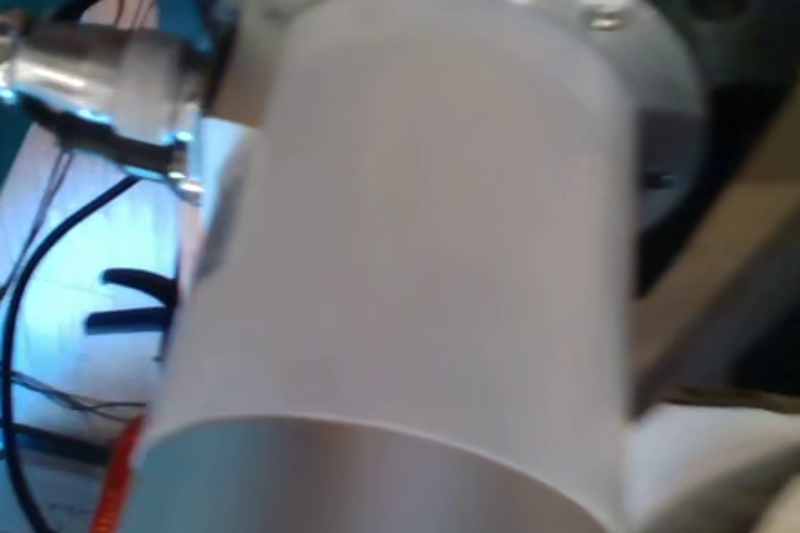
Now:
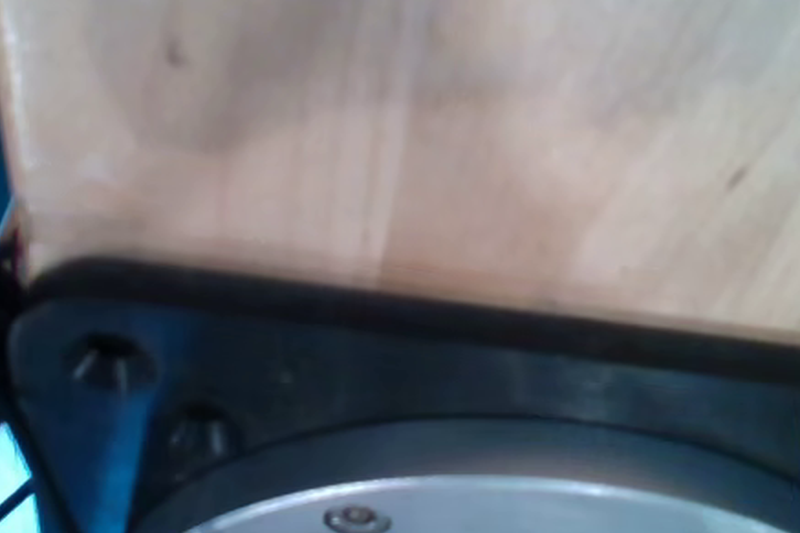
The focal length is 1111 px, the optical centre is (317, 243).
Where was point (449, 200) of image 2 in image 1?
out of view
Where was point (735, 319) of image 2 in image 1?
out of view
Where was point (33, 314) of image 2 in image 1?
out of view
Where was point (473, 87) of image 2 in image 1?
out of view
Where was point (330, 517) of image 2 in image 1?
out of view
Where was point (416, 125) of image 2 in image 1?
out of view
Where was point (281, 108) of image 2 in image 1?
out of view
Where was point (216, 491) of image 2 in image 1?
out of view
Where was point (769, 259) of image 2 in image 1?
out of view
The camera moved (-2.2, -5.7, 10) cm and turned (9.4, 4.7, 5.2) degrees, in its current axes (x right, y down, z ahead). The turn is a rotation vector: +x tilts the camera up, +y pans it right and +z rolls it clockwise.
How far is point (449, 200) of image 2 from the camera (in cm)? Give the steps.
Same point in image 1: out of view, so can't triangulate
Depth by eye ≈ 12.6 cm
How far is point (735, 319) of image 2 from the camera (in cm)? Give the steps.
Same point in image 1: out of view, so can't triangulate
Depth by eye ≈ 13.6 cm
